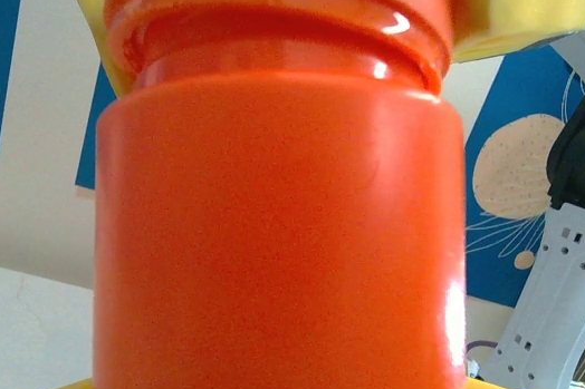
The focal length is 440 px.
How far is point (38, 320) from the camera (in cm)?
52.9
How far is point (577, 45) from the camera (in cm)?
27.2
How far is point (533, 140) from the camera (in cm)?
65.0
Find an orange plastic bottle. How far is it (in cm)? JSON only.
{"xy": [280, 239], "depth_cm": 4.8}
